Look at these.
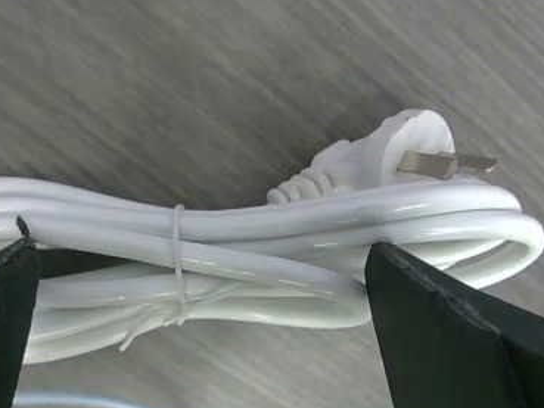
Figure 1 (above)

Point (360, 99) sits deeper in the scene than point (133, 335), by 2.8 centimetres.
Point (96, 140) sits 16.9 centimetres from the camera.
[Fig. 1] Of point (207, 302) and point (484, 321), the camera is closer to point (484, 321).
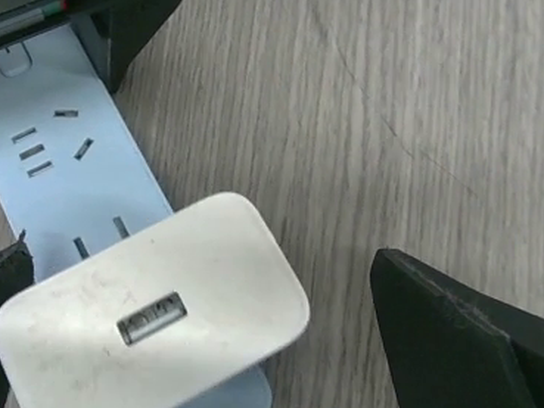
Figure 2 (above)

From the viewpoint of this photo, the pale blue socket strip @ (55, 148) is 16.8 centimetres away.
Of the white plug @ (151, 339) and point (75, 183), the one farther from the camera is point (75, 183).
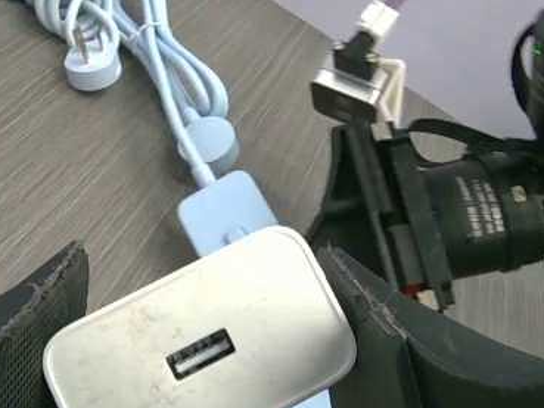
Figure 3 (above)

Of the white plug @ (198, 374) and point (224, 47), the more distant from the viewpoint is point (224, 47).
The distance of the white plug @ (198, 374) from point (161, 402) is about 0.8 centimetres.
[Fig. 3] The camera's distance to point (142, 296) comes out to 10.1 centimetres.
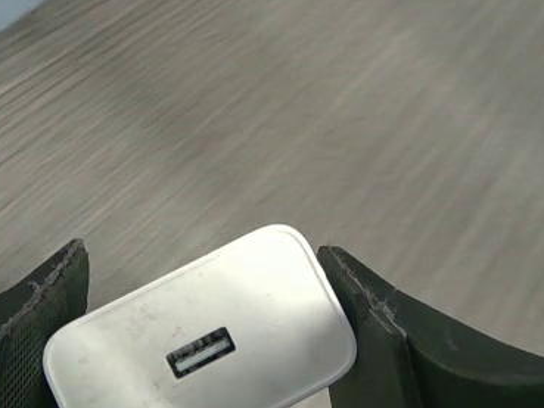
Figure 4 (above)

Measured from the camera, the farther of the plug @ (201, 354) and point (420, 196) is point (420, 196).
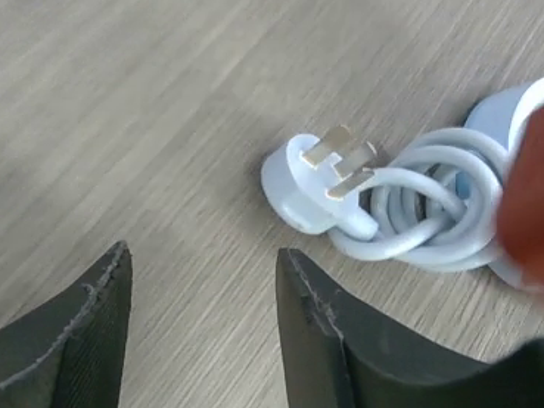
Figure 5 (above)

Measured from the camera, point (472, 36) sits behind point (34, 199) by 11.0 centimetres.
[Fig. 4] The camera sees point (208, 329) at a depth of 10.1 centimetres.
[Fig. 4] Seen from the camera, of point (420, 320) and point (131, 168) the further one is point (131, 168).
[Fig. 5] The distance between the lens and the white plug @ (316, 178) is 21.3 centimetres.
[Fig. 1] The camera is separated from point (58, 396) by 17.8 centimetres.
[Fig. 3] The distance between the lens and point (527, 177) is 27.2 centimetres.
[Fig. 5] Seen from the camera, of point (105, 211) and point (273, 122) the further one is point (273, 122).
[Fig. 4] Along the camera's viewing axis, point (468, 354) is 8.2 centimetres out.
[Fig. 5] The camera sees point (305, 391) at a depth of 10.7 centimetres.
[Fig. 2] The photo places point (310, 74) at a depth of 19.5 centimetres.
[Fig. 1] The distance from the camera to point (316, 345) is 19.8 centimetres.
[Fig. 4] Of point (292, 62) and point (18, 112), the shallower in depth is point (18, 112).
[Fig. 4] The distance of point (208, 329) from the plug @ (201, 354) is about 0.4 centimetres.
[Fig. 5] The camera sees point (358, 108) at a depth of 25.8 centimetres.
